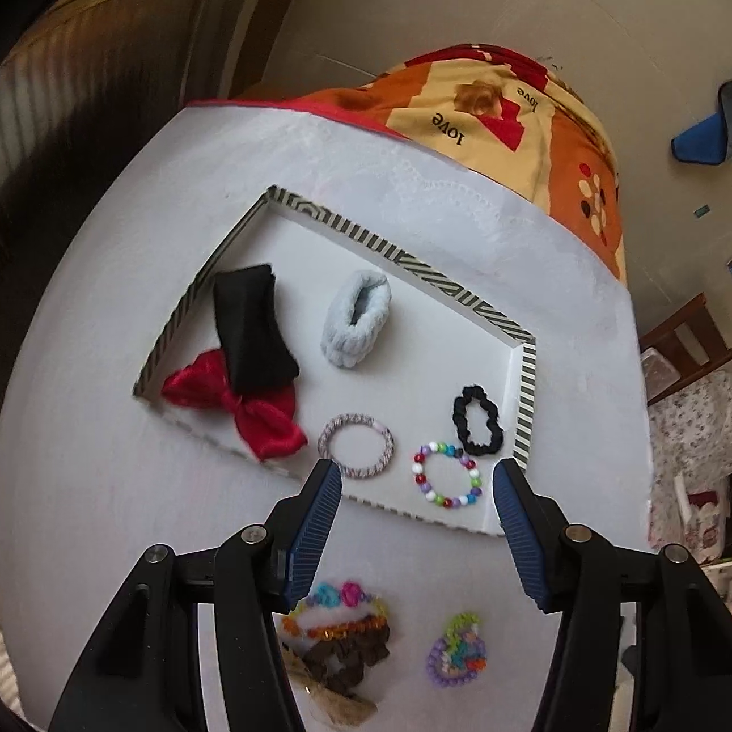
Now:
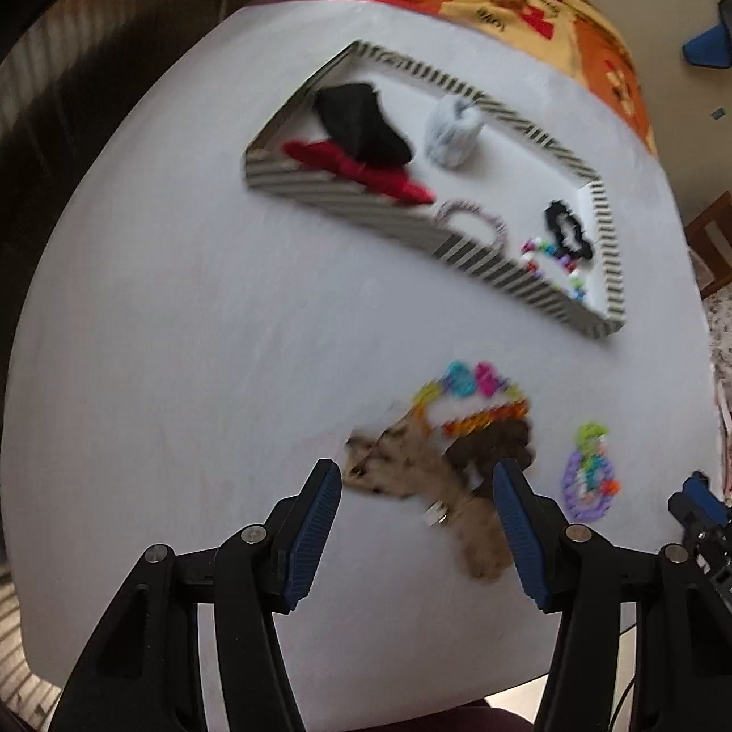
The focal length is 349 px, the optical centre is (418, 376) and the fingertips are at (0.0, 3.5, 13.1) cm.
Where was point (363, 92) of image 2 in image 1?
[254, 285]
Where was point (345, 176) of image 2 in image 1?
[225, 407]
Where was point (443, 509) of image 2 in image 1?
[306, 688]
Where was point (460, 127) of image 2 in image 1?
[351, 336]
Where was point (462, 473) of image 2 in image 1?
[321, 665]
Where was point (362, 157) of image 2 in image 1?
[239, 391]
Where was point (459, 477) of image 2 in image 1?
[314, 671]
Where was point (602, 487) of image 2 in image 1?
[468, 665]
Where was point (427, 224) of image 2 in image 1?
[303, 458]
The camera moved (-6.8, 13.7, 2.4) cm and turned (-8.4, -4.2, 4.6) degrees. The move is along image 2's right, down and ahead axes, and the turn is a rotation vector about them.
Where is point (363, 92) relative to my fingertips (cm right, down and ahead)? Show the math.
Same point in image 1: (254, 285)
Lens distortion: too large to triangulate
Depth by eye ≈ 20.1 cm
Right of the camera ≈ -4.2 cm
Down from the camera ≈ -22.0 cm
Offset = (right, down, depth) − fingertips = (-4.2, -22.0, 20.1) − (0.0, 3.5, 13.1) = (-4.2, -25.5, 7.0) cm
Would closing now pinch that exact spot? no
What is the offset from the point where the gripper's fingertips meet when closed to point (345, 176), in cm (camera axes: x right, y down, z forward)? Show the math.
Same point in image 1: (225, 407)
Lens distortion: too large to triangulate
Depth by eye ≈ 20.4 cm
Right of the camera ≈ -4.9 cm
Down from the camera ≈ -13.5 cm
Offset = (right, down, depth) − fingertips = (-4.9, -13.5, 20.4) − (0.0, 3.5, 13.1) = (-4.9, -17.0, 7.3) cm
Would closing now pinch that exact spot? no
